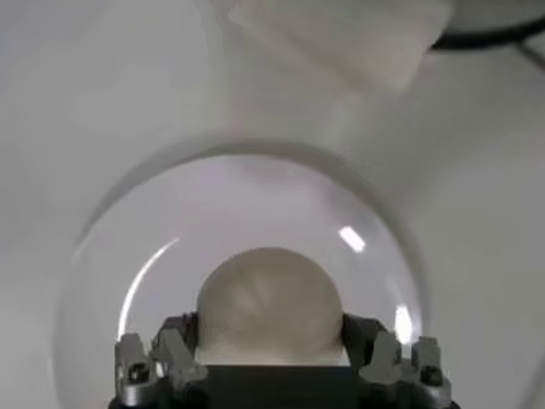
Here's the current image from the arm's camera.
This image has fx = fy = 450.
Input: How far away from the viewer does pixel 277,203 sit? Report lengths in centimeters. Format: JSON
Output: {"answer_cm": 38.2}
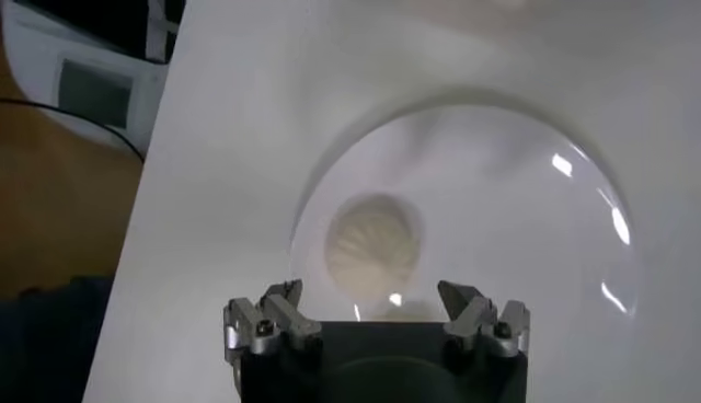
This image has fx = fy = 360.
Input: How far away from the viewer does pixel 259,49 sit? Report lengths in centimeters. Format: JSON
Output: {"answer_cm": 34.1}
